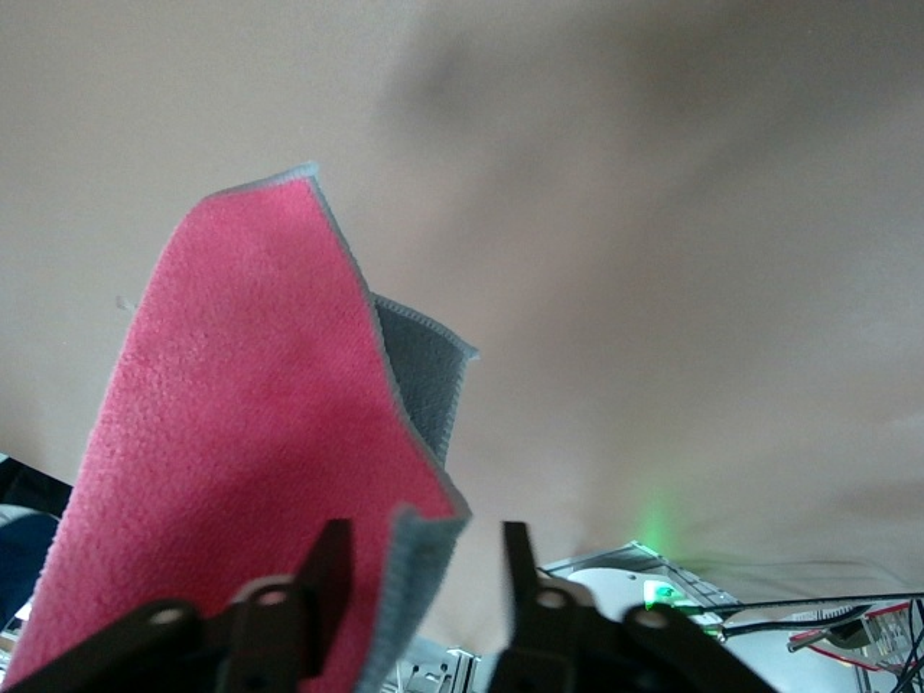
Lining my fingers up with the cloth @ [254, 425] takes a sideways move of 2.1 inches to the left.
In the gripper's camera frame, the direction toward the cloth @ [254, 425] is up.
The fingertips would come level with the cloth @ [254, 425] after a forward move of 0.4 inches.
